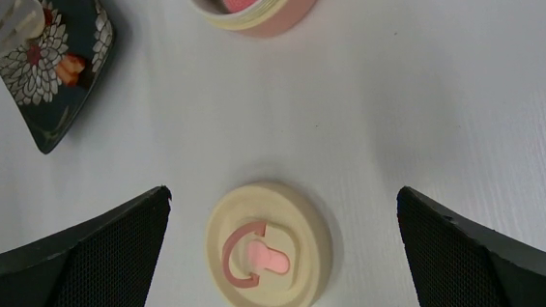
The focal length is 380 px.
Along the line the hand is pointing, how far ahead of the fingertips does the dark floral plate at (50,74) lie? Answer: Roughly 0.280 m
Would a move to the left bring the gripper in line with the dark floral plate at (50,74)? Answer: Yes
